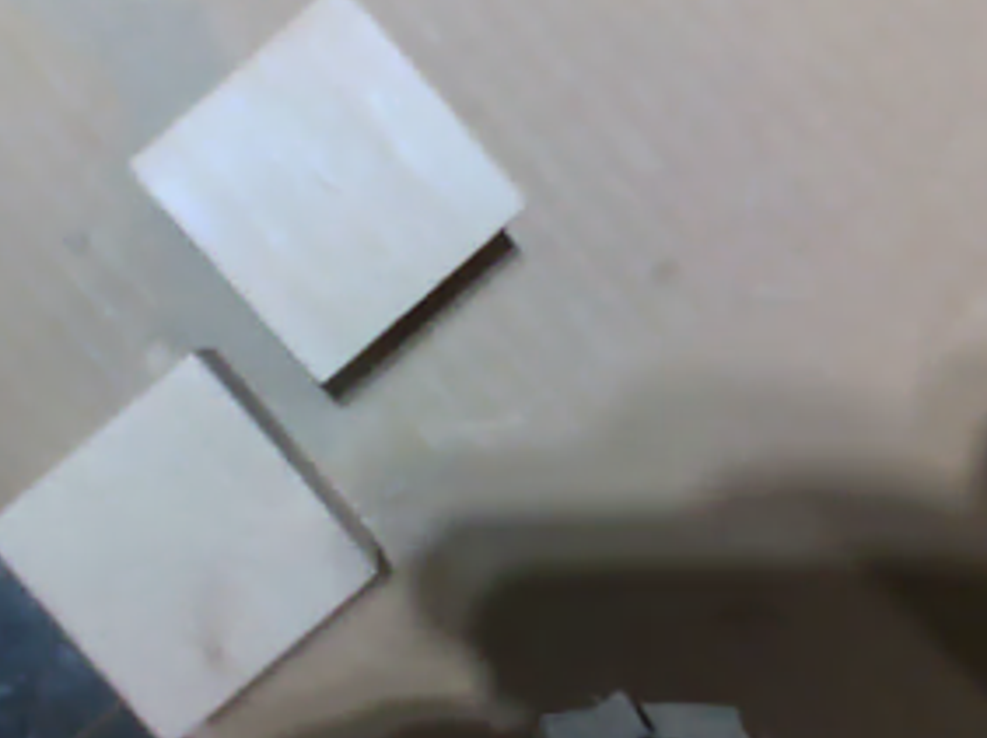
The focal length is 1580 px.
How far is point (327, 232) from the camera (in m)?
0.270
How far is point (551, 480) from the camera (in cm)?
32.4
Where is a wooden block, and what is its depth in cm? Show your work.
Pixel: (323, 176)
Endpoints: (235, 76), (425, 295)
Span in the image = √((425 - 235)² + (295 - 76)²) = 290 px
Real span ≈ 4.9 cm
Depth = focal length × real span / span in the image = 1580 × 4.9 / 290 = 26.7 cm
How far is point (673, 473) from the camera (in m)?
0.324
